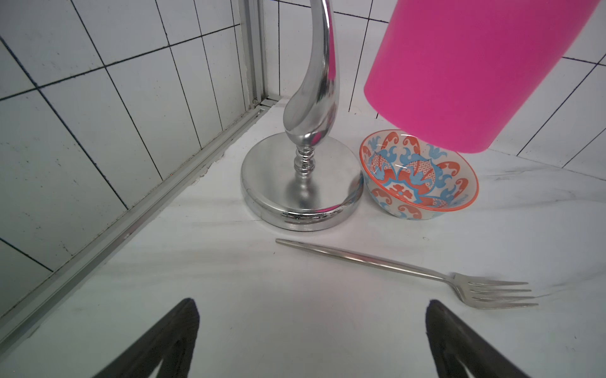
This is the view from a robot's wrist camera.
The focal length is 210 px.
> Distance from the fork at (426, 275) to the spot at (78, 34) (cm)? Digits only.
37.8
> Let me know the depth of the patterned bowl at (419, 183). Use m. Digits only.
0.269
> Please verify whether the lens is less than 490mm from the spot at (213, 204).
Yes.
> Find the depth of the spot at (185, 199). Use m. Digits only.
0.228
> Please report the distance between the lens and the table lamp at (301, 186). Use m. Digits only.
0.232
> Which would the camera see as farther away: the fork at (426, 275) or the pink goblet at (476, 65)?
fork
